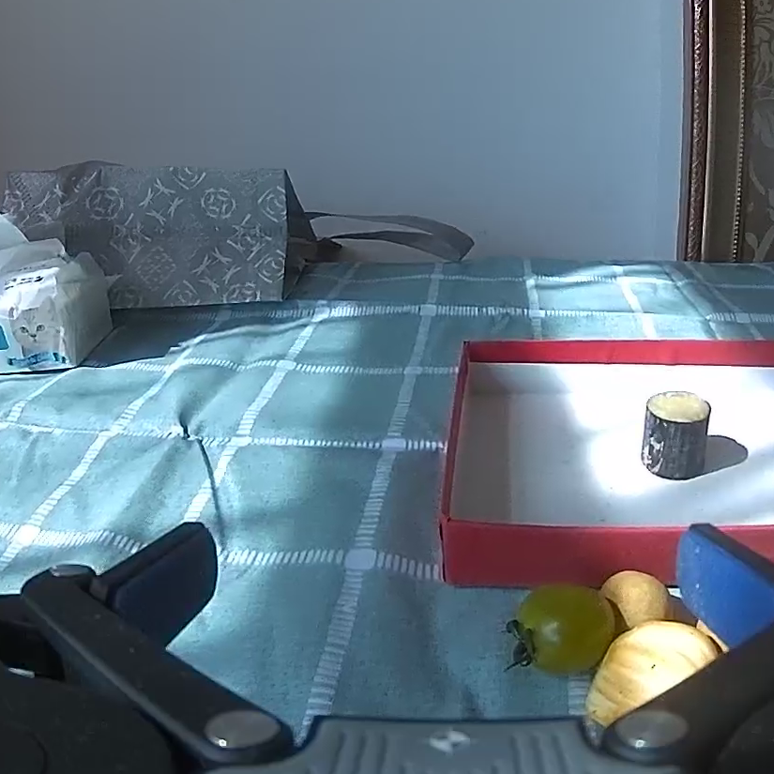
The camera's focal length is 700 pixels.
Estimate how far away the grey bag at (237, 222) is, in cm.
59.8
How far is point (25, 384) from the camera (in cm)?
45.9
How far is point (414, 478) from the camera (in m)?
0.35
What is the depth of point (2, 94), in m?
0.81
